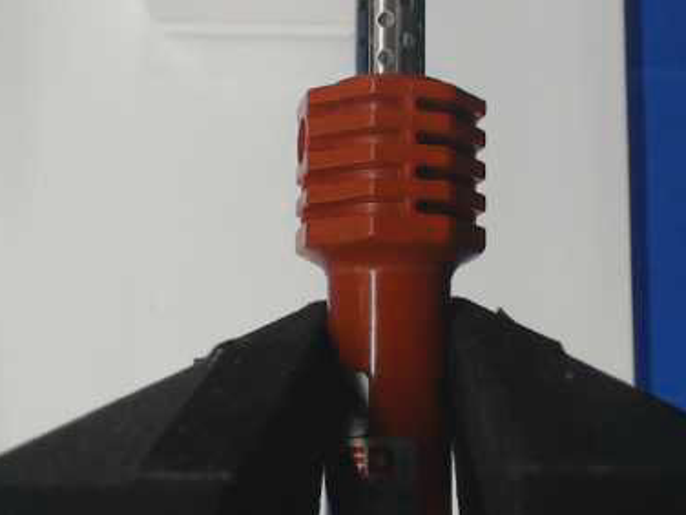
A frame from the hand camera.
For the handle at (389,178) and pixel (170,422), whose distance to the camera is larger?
That would be the handle at (389,178).
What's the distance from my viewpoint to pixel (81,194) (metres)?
I'd say 0.33 m.
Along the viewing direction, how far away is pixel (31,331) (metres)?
Its depth is about 0.33 m.
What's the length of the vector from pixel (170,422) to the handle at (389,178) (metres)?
It comes to 0.06 m.
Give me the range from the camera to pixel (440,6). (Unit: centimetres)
Looks like 35 cm.
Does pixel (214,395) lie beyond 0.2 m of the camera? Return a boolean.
False
